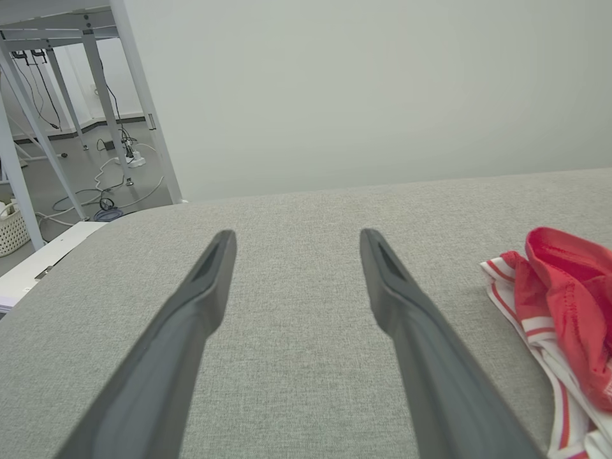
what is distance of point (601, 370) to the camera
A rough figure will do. 17 cm
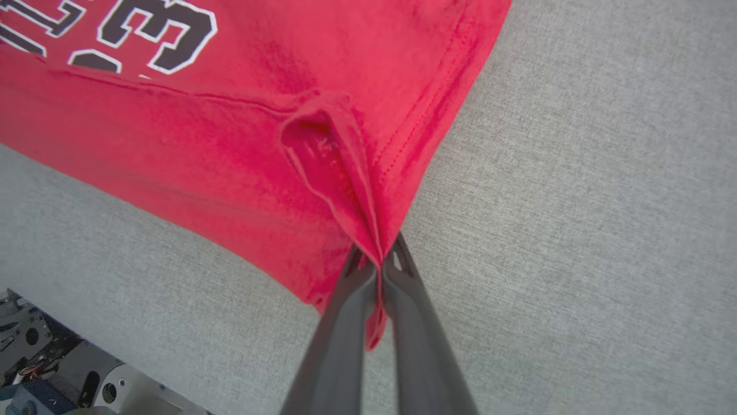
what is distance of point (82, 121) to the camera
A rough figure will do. 16 cm
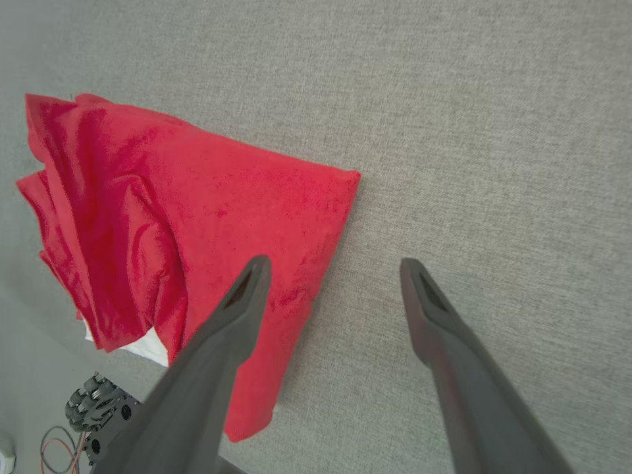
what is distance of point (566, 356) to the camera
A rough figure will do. 14 cm
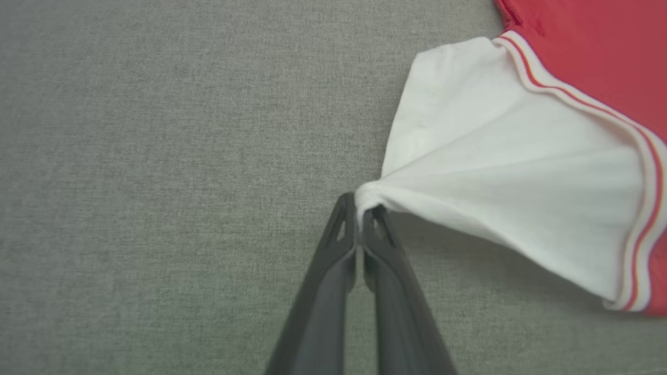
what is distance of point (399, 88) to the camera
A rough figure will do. 16 cm
